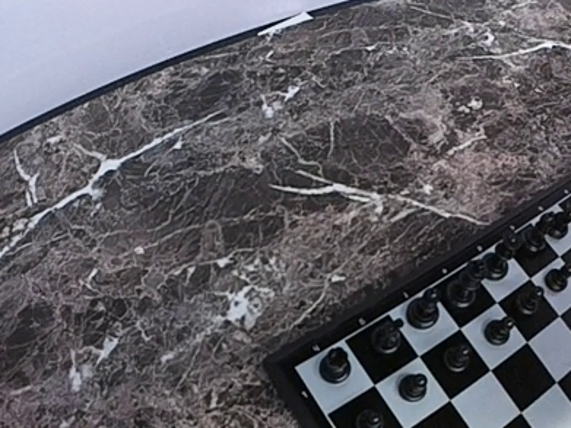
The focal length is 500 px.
What's the camera's distance to the spot at pixel 117,189? Use inches.
14.4
I want to know how far the spot at pixel 253,297 is from the camera. Use inches.
12.5
How far does the spot at pixel 335,306 lie from the point of view of this shot? Use inches.
12.3
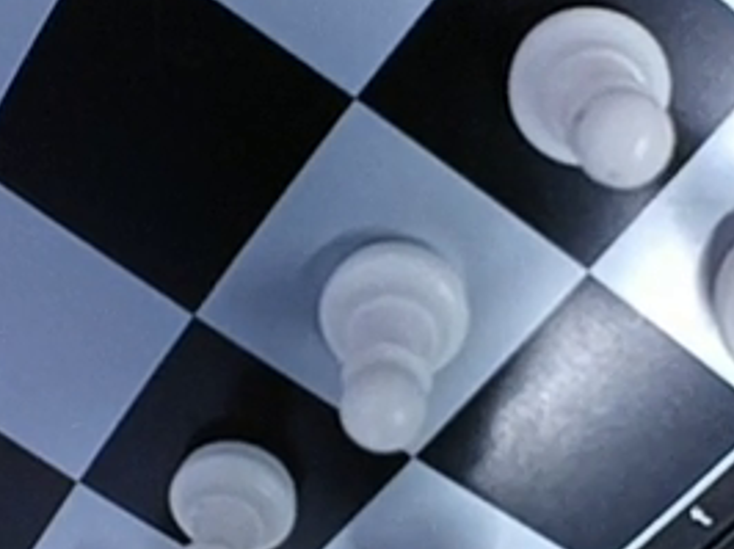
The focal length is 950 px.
What's the camera's distance to the spot at pixel 241,539? Use inches.
4.3
I want to know how far the spot at pixel 263,340 is from the camera. Use inches.
4.3
How far does the spot at pixel 260,95 lie from the point of view of this shot? Use inches.
3.8
